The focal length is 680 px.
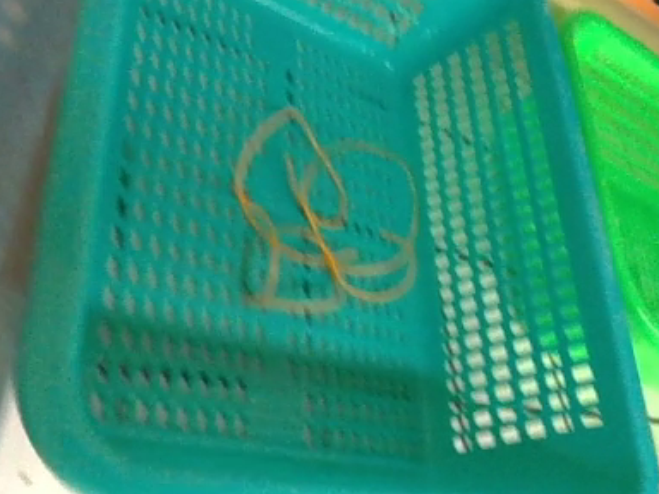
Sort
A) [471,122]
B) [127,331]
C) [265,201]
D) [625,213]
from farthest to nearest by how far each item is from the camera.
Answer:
[625,213] → [471,122] → [265,201] → [127,331]

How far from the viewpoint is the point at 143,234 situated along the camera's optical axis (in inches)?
11.94

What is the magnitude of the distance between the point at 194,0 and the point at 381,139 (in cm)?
13.8

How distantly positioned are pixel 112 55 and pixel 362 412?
0.683 ft

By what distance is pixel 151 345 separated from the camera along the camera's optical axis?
28.5 cm

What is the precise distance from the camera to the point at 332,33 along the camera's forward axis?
44.3 cm

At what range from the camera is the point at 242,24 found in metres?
0.401

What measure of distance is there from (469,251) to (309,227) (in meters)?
0.091

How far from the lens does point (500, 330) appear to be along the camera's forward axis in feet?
1.157

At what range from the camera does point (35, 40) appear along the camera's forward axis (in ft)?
0.919

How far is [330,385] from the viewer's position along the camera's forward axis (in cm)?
33.0

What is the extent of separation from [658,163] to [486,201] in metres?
0.299

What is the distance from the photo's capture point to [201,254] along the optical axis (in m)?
0.317

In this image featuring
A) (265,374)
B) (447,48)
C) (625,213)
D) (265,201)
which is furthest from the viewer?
(625,213)

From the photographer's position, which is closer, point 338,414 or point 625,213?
point 338,414

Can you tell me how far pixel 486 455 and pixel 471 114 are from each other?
0.203 m

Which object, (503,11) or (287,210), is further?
(503,11)

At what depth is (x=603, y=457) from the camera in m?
0.292

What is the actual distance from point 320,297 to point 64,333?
7.80 inches

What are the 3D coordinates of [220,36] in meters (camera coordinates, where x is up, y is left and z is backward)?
(0.117, 0.061, -0.386)

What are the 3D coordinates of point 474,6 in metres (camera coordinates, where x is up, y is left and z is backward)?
(0.150, -0.091, -0.435)

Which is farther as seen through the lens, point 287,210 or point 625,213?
point 625,213

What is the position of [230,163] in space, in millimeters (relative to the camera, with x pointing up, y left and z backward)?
(42, 51, -352)
